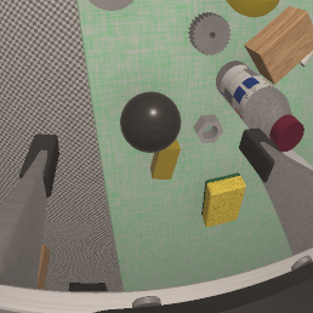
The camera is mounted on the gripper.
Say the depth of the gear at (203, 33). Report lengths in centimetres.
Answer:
Around 24.4 centimetres.
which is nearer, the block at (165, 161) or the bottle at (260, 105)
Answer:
The bottle.
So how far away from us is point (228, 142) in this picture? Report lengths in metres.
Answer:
Around 0.366 metres.
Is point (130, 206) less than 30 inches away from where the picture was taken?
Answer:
Yes.
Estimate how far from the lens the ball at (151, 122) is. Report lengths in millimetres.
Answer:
Around 248 millimetres.
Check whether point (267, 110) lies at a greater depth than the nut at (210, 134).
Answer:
No.
